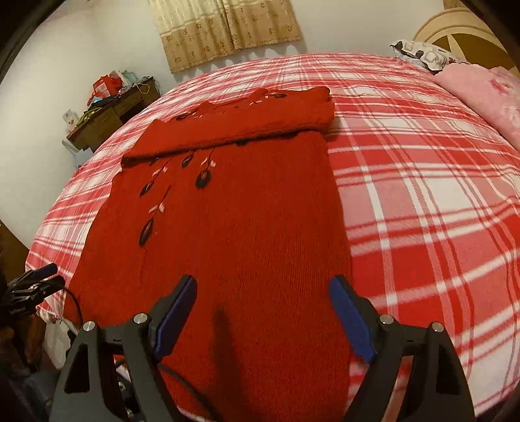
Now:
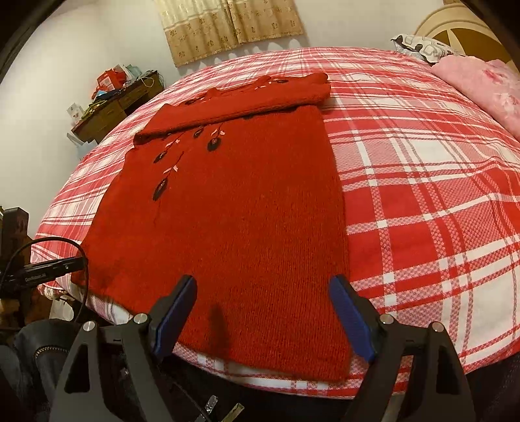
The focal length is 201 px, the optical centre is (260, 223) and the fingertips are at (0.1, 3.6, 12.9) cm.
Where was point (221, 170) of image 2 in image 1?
[211, 217]
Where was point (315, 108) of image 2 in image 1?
[318, 135]
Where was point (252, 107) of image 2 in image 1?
[246, 132]
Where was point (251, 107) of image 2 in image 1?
[245, 131]
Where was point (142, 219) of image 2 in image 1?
[128, 267]
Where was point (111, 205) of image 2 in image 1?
[98, 239]
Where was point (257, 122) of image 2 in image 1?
[252, 151]
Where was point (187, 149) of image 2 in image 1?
[174, 182]
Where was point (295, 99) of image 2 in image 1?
[294, 123]
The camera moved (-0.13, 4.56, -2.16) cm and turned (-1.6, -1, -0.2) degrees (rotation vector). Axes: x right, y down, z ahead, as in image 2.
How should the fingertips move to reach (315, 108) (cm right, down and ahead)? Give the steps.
Same point in image 1: (318, 135)
Lens distortion: too large to triangulate
Estimated depth ≈ 23.4 cm
Right of the camera ≈ 7.5 cm
Down from the camera ≈ -15.6 cm
Offset = (right, down, depth) - fingertips = (7.5, -15.6, 23.4) - (0.1, 3.6, 12.9) = (7.4, -19.2, 10.5) cm
Between the fingers? no
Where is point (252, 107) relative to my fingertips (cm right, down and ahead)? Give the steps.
Same point in image 1: (246, 132)
Lens distortion: too large to triangulate
Estimated depth ≈ 26.9 cm
Right of the camera ≈ -1.2 cm
Down from the camera ≈ -17.6 cm
Offset = (right, down, depth) - fingertips = (-1.2, -17.6, 26.9) - (0.1, 3.6, 12.9) = (-1.3, -21.2, 14.0) cm
Between the fingers? no
